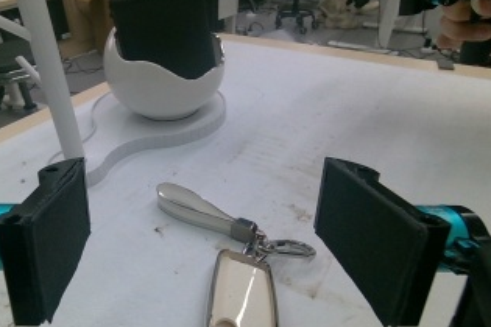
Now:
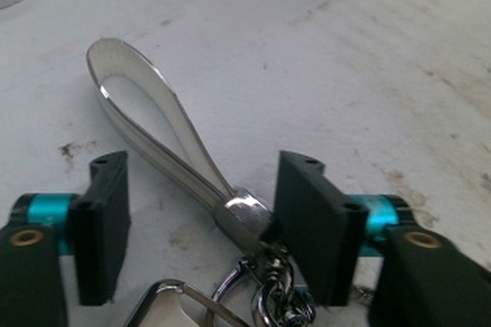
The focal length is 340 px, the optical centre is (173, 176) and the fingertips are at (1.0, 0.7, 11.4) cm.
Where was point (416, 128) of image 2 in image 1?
[294, 188]
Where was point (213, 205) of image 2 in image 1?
[229, 229]
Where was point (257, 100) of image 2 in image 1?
[227, 193]
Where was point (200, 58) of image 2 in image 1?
[196, 184]
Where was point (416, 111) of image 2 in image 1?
[292, 182]
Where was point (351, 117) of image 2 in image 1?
[267, 190]
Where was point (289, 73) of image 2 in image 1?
[236, 181]
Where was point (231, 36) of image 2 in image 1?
[205, 172]
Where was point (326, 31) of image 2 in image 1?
[245, 161]
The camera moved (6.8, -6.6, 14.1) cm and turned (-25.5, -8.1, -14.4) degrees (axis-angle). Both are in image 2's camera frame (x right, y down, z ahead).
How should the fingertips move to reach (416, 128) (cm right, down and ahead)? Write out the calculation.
Match in image 1: (294, 188)
Lens distortion: small
With the camera's turn undone = (294, 188) rotated by (25.5, 8.1, 14.4) degrees = (375, 68)
Disparity in y = 68 - 128 = -60 px
Pixels from centre = 68 - 176 = -108 px
Depth = (focal length · move down - pixels from centre · move ahead) / disparity = (340 · (-6.6) - (-108) · 14.1) / (-60) = (-2244 - (-1522.8)) / (-60) = -721.2 / (-60) = 12.0 cm
Right of the camera = (x - centre x) · depth / focal length = (416 - 173) · 12.0 / 340 = 8.6 cm
Down from the camera = (y - centre y) · depth / focal length = (128 - 176) · 12.0 / 340 = -1.7 cm
Offset = (right, down, depth) - fingertips = (8.6, -1.7, 12.0) - (1.0, 0.7, 11.4) = (7.6, -2.4, 0.6) cm
If I closed now, would that point be between the fingertips? no
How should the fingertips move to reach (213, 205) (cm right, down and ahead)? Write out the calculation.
Match in image 1: (229, 229)
Lens distortion: small
With the camera's turn undone = (229, 229) rotated by (25.5, 8.1, 14.4) degrees = (286, 95)
Disparity in y = 95 - 205 = -110 px
Pixels from centre = 95 - 176 = -81 px
Depth = (focal length · move down - pixels from centre · move ahead) / disparity = (340 · (-6.6) - (-81) · 14.1) / (-110) = (-2244 - (-1142.1)) / (-110) = -1101.9 / (-110) = 10.0 cm
Right of the camera = (x - centre x) · depth / focal length = (213 - 173) · 10.0 / 340 = 1.2 cm
Down from the camera = (y - centre y) · depth / focal length = (205 - 176) · 10.0 / 340 = 0.9 cm
Offset = (right, down, depth) - fingertips = (1.2, 0.9, 10.0) - (1.0, 0.7, 11.4) = (0.2, 0.2, -1.4) cm
If I closed now, would that point be between the fingertips? yes
